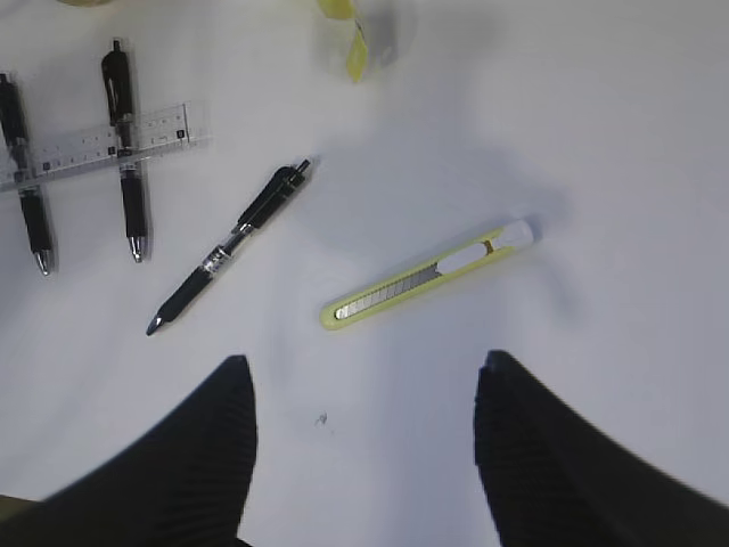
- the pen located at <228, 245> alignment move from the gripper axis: left 7.6 cm; down 6.4 cm
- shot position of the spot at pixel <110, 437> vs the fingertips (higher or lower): lower
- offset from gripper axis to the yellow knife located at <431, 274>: right 4.1 cm; down 6.4 cm
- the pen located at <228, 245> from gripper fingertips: 23.4 cm
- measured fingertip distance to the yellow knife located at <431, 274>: 18.8 cm
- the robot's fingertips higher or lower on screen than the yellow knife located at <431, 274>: lower
